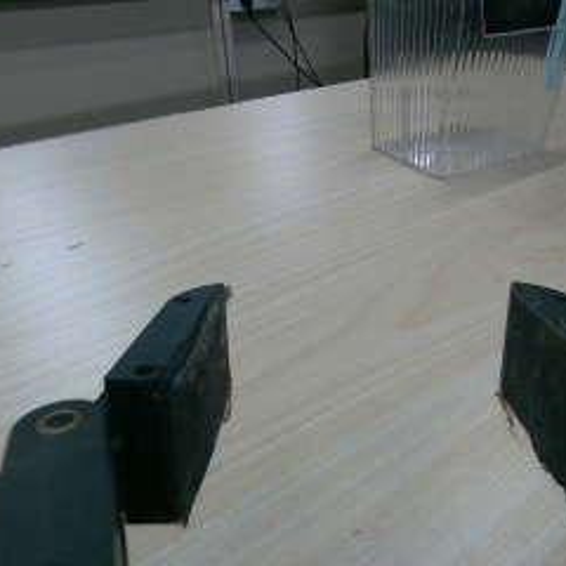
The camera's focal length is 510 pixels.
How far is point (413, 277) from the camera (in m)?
0.234
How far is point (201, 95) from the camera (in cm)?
154.2
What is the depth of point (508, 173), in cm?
33.2
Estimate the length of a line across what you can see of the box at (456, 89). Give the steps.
Real span ≈ 12.2 cm
Edges: (371, 89), (560, 89)
Apparent span = 560 - 371 = 189 px
